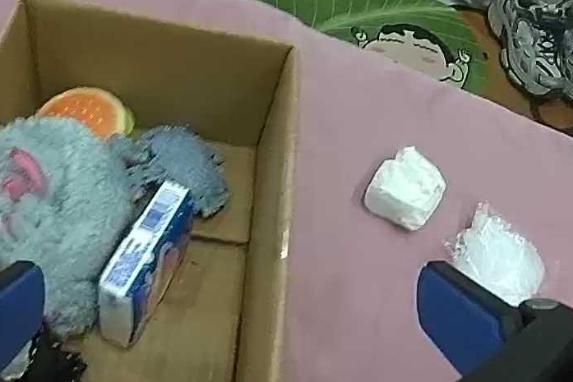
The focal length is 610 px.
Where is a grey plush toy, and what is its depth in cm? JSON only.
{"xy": [51, 200], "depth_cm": 27.6}
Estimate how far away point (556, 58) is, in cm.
108.5
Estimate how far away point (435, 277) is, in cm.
12.9
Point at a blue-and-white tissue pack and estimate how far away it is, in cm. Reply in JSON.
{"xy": [150, 261], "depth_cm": 27.3}
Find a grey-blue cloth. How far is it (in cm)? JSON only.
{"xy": [187, 163], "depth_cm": 34.3}
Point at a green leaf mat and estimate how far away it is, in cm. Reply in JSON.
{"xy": [355, 6], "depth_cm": 115.7}
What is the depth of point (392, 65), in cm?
45.5
